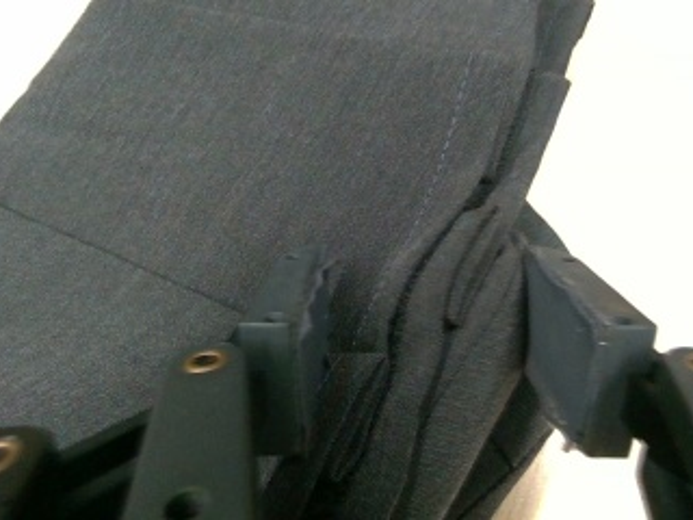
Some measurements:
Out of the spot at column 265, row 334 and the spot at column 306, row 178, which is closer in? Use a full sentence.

Of the spot at column 265, row 334 and the spot at column 306, row 178, nearest the camera position is the spot at column 265, row 334.

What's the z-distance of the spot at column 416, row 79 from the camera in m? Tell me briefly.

The spot at column 416, row 79 sits 0.175m from the camera.

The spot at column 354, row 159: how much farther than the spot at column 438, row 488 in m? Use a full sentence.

The depth of the spot at column 354, row 159 exceeds that of the spot at column 438, row 488 by 0.073m.

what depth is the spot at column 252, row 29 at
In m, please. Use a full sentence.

The z-distance from the camera to the spot at column 252, row 29 is 0.202m.

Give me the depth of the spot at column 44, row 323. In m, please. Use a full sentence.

The z-distance from the camera to the spot at column 44, row 323 is 0.170m.

